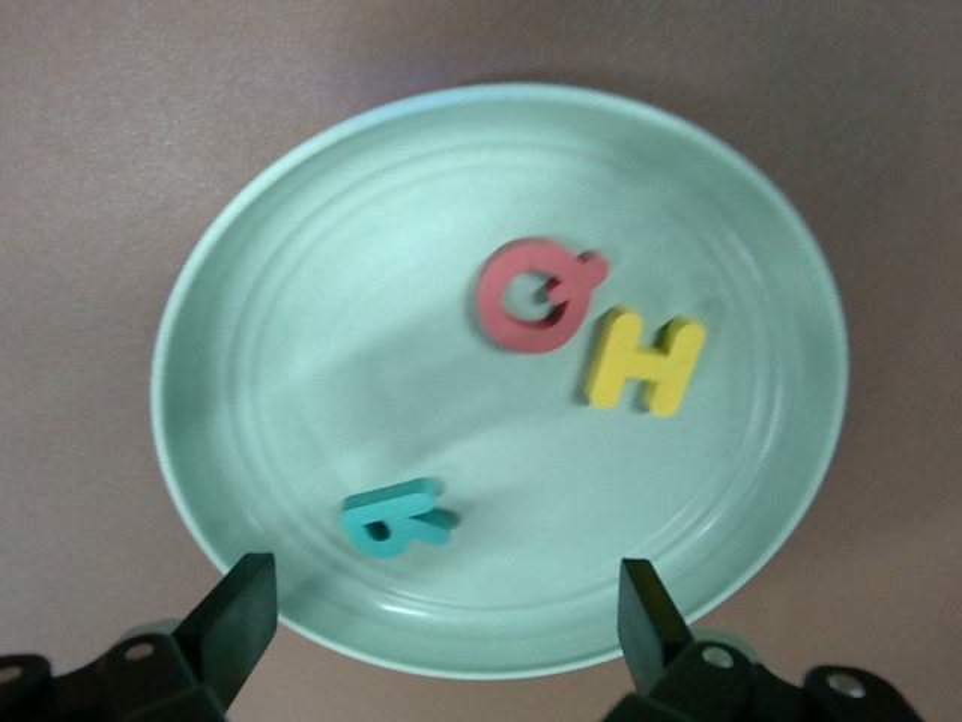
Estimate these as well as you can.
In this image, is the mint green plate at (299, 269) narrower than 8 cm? no
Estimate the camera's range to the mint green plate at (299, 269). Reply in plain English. The camera is 16.6 cm from the mint green plate at (299, 269).
